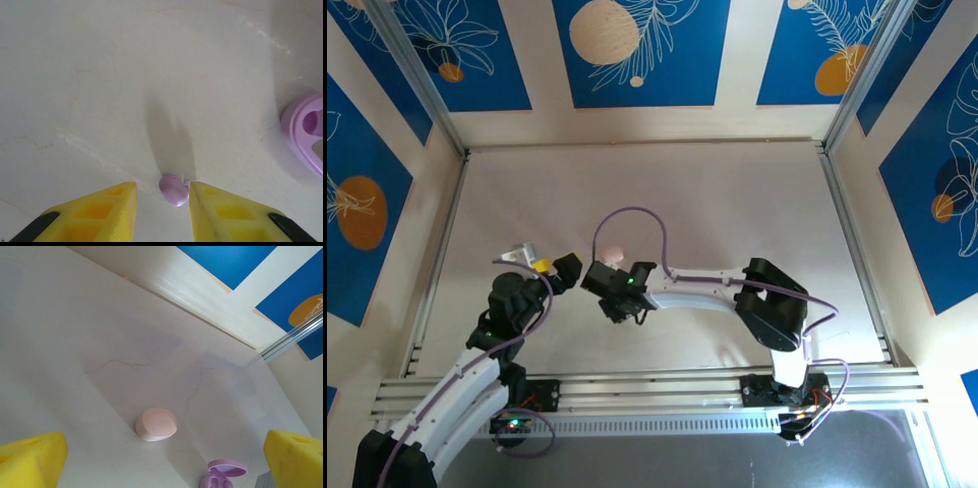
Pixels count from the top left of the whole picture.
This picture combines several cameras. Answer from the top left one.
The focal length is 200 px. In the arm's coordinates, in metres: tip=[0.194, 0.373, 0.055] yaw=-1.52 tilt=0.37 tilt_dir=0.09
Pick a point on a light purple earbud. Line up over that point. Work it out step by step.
Light purple earbud: at (174, 189)
Spot straight below the gripper: (164, 164)
Gap right in the picture ≈ 0.006 m
Gap up in the picture ≈ -0.011 m
Picture right, in the arm's axes = (cos(yaw), sin(yaw)) = (cos(-1.52), sin(-1.52)) = (0.051, -0.999)
Picture up, in the arm's axes = (-sin(yaw), cos(yaw)) = (0.999, 0.051)
Move = gap right × picture right + gap up × picture up = 0.006 × (0.051, -0.999) + (-0.011) × (0.999, 0.051) = (-0.011, -0.007) m
Goal = tip + move = (0.194, 0.373) + (-0.011, -0.007) = (0.183, 0.366) m
Distance to move = √((-0.011)² + (-0.007)²) = 0.013 m
Lined up before moving (within 0.02 m)? 0.013 < 0.02, so yes
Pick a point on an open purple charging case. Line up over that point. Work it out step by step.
Open purple charging case: at (305, 132)
Spot straight below the gripper: (164, 164)
Gap right in the picture ≈ 0.080 m
Gap up in the picture ≈ 0.026 m
Picture right, in the arm's axes = (cos(yaw), sin(yaw)) = (cos(-1.52), sin(-1.52)) = (0.051, -0.999)
Picture up, in the arm's axes = (-sin(yaw), cos(yaw)) = (0.999, 0.051)
Move = gap right × picture right + gap up × picture up = 0.080 × (0.051, -0.999) + 0.026 × (0.999, 0.051) = (0.030, -0.079) m
Goal = tip + move = (0.194, 0.373) + (0.030, -0.079) = (0.224, 0.294) m
Distance to move = √(0.030² + (-0.079)²) = 0.085 m
Lined up before moving (within 0.02 m)? 0.085 ≥ 0.02, so no
